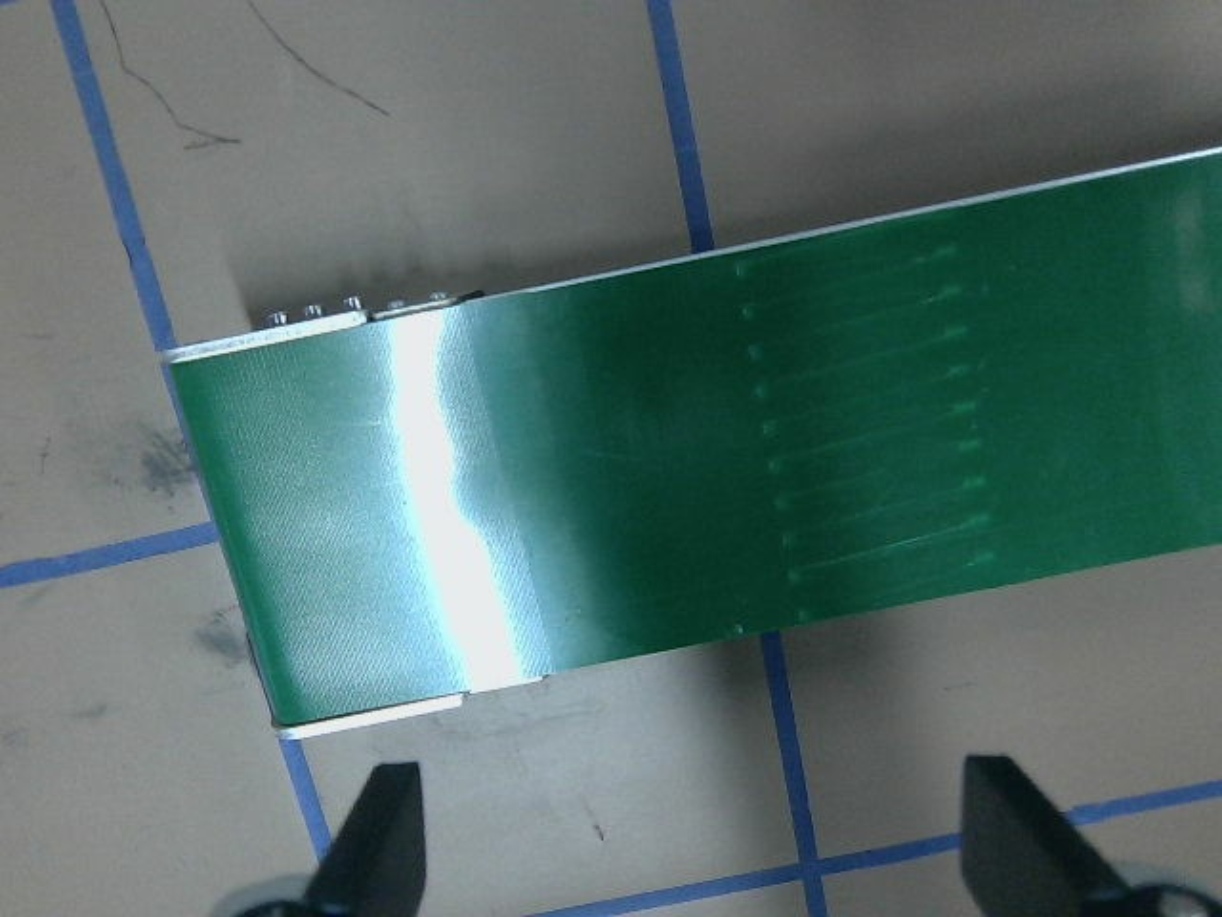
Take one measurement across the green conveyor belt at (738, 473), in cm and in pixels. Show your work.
Physical size: about 14.7 cm
Edges: (695, 259), (769, 628)
Size in the image = sqrt((769 - 695)^2 + (628 - 259)^2) = 376 px
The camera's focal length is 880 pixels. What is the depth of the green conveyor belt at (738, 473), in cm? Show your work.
Distance from the camera = focal length * physical size / size in the image = 880 * 14.7 / 376 = 34.4 cm
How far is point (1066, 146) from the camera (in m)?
0.386
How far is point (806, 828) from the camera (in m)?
0.454
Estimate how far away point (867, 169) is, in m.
0.387
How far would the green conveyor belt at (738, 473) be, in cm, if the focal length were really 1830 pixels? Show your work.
Distance from the camera = focal length * physical size / size in the image = 1830 * 14.7 / 376 = 71.5 cm
